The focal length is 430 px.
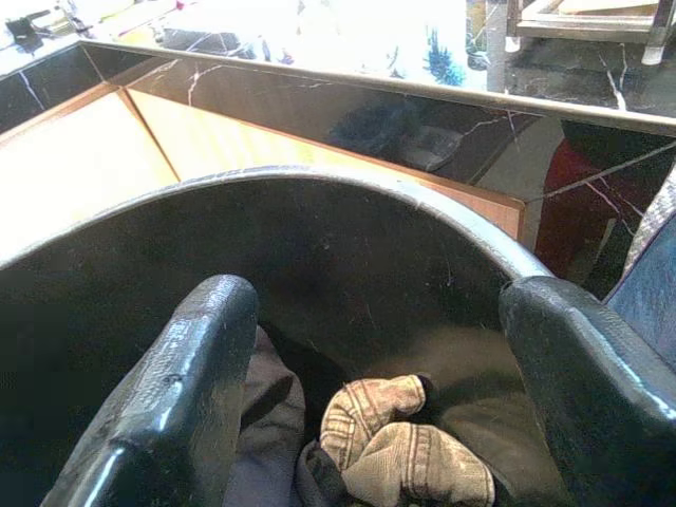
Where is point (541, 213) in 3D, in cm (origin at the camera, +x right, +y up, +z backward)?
(17.5, 3.4, -37.6)

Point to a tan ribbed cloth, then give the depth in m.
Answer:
(407, 449), 0.199 m

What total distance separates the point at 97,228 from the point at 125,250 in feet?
0.059

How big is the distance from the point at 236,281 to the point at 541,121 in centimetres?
29.5

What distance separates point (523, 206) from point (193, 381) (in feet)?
1.237

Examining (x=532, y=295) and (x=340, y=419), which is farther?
(x=340, y=419)

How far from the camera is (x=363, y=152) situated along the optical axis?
1.695 ft

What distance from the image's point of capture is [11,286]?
0.722 ft

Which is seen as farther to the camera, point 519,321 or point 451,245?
point 451,245

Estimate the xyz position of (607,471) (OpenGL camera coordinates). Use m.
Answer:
(0.041, -0.034, -0.066)

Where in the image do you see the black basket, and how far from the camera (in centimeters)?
[349,222], 19.1 centimeters

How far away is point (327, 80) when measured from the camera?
478 millimetres

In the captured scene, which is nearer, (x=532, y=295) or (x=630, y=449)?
(x=630, y=449)

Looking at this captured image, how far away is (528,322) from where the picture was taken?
0.089 meters

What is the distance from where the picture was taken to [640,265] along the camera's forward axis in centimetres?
29.0

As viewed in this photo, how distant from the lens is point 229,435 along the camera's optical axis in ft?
0.255

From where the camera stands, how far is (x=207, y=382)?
0.067 metres

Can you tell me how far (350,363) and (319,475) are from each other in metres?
0.062

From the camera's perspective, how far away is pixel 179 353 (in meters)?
0.067
